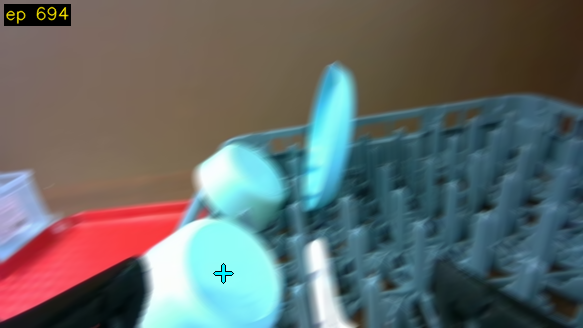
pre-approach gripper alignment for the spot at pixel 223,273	47 millimeters to the left; 88 millimeters down
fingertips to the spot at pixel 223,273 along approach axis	87 millimeters
